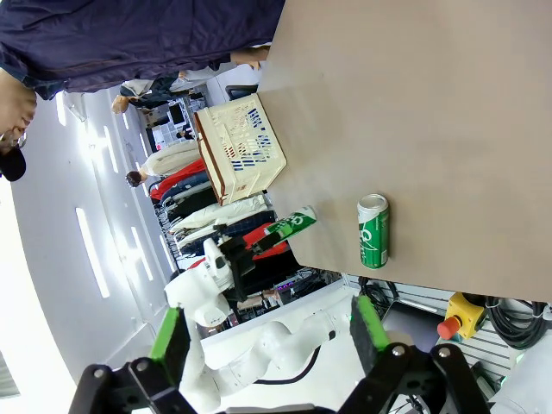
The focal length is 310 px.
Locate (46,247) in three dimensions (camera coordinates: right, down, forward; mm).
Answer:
(-2019, 304, 2177)

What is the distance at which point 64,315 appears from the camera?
6.802ft

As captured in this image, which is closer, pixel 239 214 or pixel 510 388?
pixel 510 388

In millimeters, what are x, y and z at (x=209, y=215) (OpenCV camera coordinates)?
(-475, 13, 2165)

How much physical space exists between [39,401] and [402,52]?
116.90 inches

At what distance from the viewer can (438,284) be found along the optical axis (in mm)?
432

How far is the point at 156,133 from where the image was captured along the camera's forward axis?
17.735 feet

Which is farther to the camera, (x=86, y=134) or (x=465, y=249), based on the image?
(x=86, y=134)

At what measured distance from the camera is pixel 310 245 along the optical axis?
3.303 ft

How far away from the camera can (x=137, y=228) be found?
18.843ft

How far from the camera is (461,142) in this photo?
0.996 feet

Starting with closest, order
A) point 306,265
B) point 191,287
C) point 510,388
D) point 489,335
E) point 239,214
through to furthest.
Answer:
point 510,388
point 489,335
point 191,287
point 306,265
point 239,214

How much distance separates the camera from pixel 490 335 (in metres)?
0.496

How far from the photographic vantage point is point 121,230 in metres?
4.726

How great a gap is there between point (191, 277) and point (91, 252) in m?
3.201

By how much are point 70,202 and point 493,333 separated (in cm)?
382.8

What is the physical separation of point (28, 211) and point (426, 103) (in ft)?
9.278

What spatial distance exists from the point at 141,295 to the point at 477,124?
532.5cm

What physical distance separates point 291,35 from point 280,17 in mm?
58

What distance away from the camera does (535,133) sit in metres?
0.204

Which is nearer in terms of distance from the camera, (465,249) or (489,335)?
(465,249)

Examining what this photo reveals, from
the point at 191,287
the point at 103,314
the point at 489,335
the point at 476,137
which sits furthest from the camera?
the point at 103,314

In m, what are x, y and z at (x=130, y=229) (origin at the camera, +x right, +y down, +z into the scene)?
(-2.675, 0.304, 5.267)
